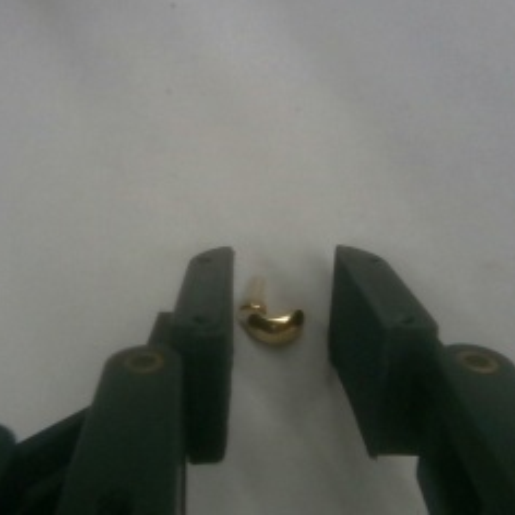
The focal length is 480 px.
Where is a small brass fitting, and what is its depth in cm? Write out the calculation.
Location: (276, 330)
Edge pixels: (245, 298), (295, 340)
Size in the image = sqrt((295 - 245)^2 + (340 - 298)^2) = 65 px
True size: about 1.5 cm
Depth = focal length * true size / size in the image = 480 * 1.5 / 65 = 11.1 cm
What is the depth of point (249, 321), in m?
0.108
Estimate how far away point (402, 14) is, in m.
0.125
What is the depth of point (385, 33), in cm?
12.4
